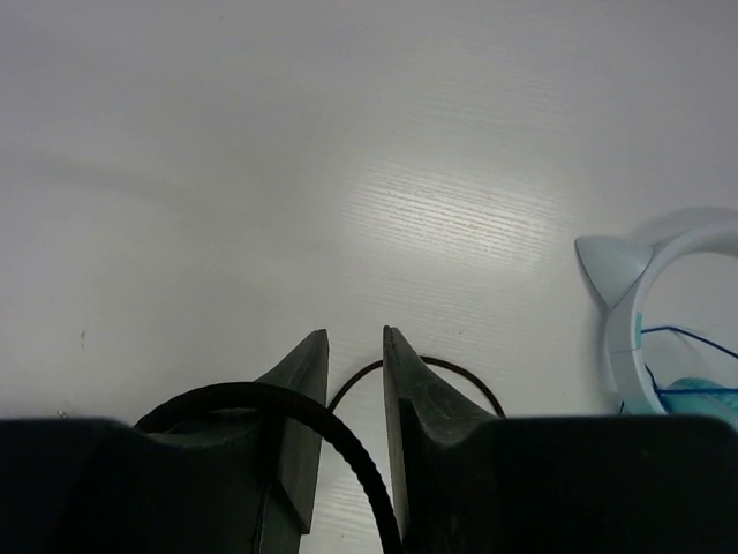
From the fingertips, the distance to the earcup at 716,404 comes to 9 in.
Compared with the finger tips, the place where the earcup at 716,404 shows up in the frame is lower.
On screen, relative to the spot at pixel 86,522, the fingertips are higher.
